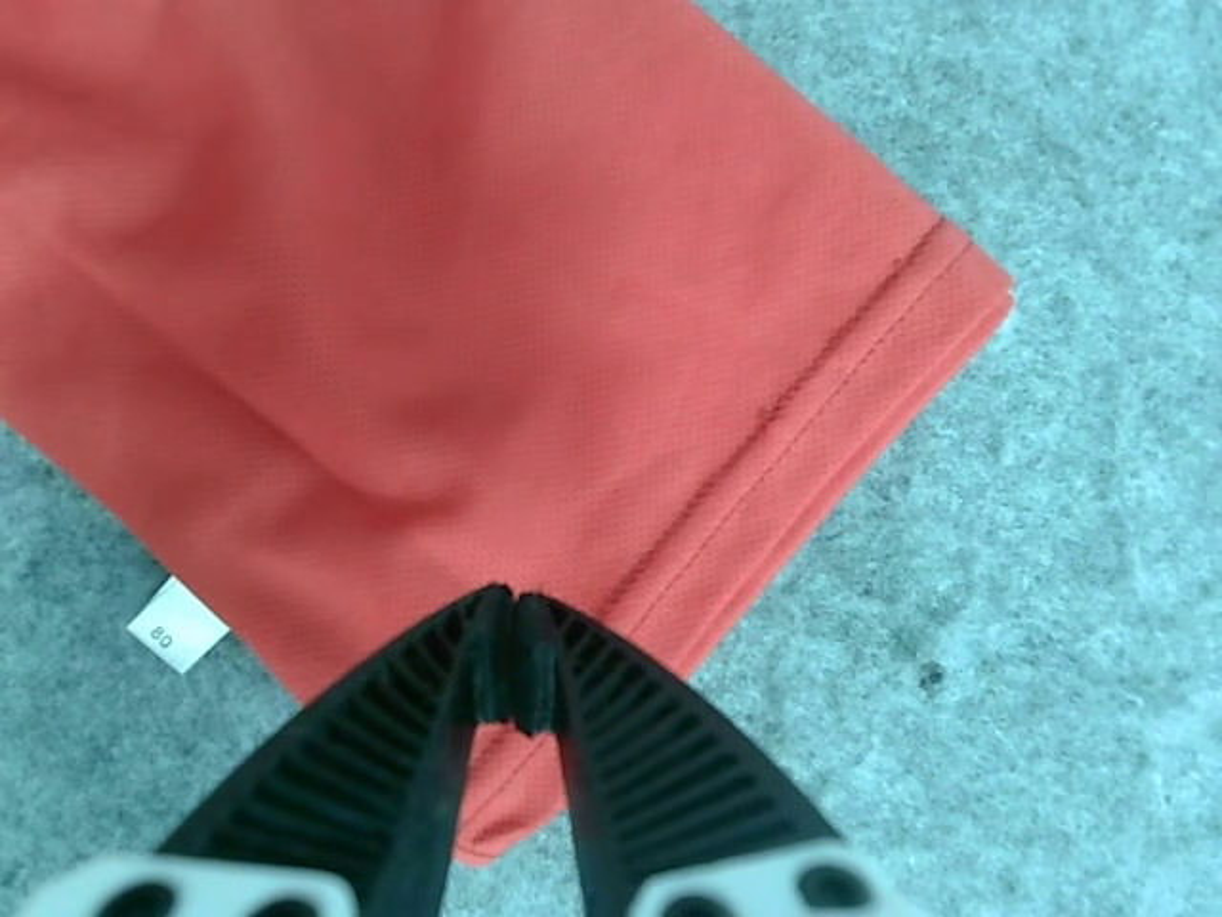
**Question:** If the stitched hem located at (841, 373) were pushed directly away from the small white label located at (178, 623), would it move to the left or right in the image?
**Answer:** right

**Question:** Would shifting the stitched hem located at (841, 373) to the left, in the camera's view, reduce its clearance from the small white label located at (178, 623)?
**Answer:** yes

